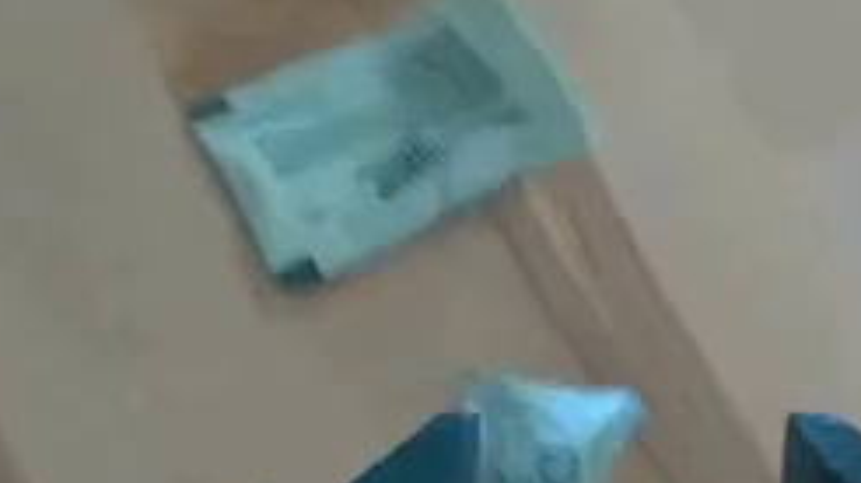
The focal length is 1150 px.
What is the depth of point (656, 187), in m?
0.20
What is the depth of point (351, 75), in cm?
19.1
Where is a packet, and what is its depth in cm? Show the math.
Pixel: (397, 124)
Edges: (239, 204), (538, 50)
Apparent span = sqrt((538 - 239)^2 + (204 - 50)^2) = 336 px
Physical span: about 5.8 cm
Distance = focal length * physical span / apparent span = 1150 * 5.8 / 336 = 19.9 cm
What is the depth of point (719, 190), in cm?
19.9
